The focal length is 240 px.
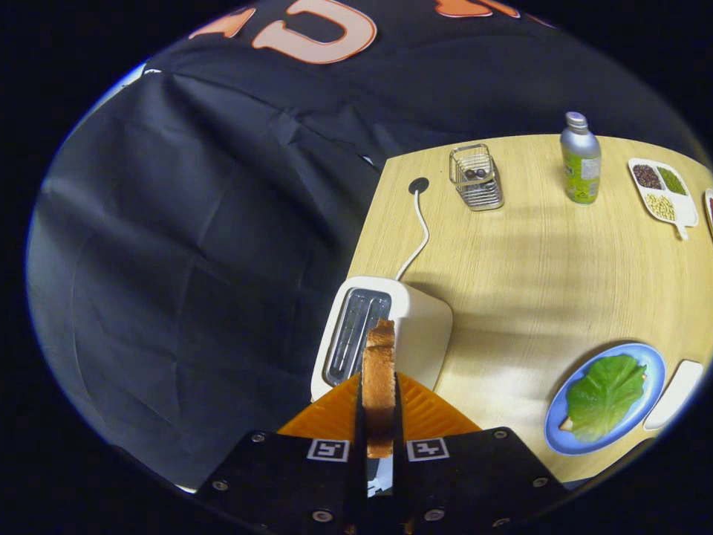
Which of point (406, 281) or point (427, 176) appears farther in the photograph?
point (427, 176)

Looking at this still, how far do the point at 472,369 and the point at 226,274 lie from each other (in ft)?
2.308

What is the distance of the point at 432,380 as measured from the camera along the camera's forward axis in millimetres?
334

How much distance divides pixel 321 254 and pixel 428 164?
0.567m

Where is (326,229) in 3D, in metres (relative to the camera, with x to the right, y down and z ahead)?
(-0.131, -0.189, 1.035)

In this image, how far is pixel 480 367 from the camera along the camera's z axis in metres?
0.322

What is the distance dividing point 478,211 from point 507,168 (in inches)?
5.62

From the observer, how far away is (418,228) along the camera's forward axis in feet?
1.727

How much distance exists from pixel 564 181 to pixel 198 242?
92.6 cm

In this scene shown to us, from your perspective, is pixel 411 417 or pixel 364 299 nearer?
pixel 411 417

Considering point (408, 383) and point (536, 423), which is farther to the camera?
point (536, 423)

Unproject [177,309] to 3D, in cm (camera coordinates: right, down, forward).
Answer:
(-51.7, 12.7, 54.7)

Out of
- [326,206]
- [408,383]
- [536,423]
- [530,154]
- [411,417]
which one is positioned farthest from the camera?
[326,206]

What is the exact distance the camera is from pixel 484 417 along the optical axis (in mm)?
274

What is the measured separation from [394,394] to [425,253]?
1.374 feet

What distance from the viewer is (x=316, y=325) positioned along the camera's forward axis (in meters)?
0.882

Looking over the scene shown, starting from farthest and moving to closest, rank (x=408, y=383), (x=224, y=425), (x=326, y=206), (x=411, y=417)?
1. (x=326, y=206)
2. (x=224, y=425)
3. (x=408, y=383)
4. (x=411, y=417)

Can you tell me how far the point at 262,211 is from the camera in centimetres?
78.9

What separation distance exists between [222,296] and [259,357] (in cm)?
25.3

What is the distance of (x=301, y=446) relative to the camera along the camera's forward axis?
60mm

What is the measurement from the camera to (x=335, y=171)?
0.943m

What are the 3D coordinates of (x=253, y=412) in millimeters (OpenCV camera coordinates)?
(-365, 548, 630)

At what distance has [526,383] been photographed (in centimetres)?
25.7
